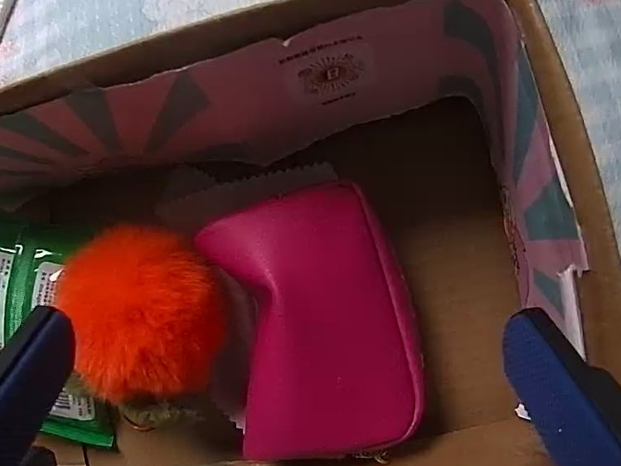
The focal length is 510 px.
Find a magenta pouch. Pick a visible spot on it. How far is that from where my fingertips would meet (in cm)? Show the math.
Where the fingertips would meet: pixel (288, 309), depth ≈ 12.9 cm
Magenta pouch: pixel (326, 315), depth ≈ 16.4 cm
Forward = object depth - fingertip depth = 16.4 - 12.9 = 3.5 cm
Right of the fingertips ≈ 1.3 cm
Down from the fingertips ≈ 1.2 cm
Total distance = sqrt(forward^2 + right^2 + down^2) = sqrt(3.5^2 + 1.3^2 + 1.2^2) = 3.9 cm
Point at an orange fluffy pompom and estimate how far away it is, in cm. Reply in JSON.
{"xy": [142, 308], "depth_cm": 17.0}
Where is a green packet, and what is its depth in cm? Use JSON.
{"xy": [18, 266], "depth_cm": 20.7}
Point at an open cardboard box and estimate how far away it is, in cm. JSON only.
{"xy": [566, 133], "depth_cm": 10.9}
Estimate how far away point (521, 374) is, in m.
0.101
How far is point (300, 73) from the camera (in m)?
0.160
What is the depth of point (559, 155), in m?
0.112
